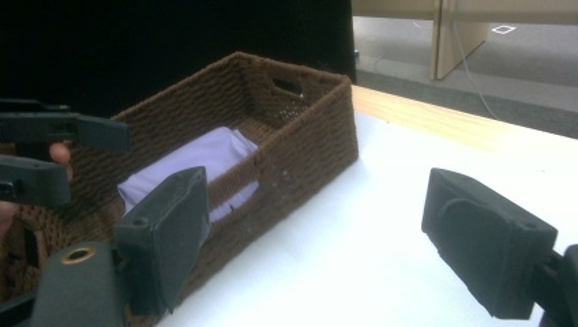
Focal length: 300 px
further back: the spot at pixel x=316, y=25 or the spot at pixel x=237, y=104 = spot at pixel x=316, y=25
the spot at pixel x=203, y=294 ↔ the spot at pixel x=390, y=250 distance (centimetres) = 21
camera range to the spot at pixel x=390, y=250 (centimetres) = 31
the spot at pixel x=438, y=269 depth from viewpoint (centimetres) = 28
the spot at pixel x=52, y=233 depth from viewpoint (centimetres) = 38
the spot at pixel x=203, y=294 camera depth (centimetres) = 32
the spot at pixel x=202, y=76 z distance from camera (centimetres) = 49
